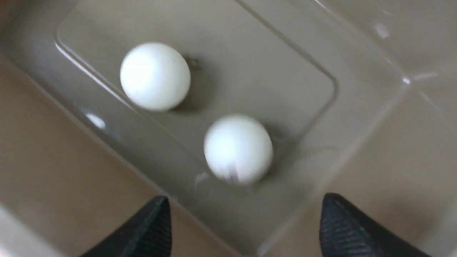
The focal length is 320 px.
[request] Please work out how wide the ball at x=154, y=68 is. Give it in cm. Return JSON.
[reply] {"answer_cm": 4}
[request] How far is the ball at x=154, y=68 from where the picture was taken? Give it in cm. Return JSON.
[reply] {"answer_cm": 17}
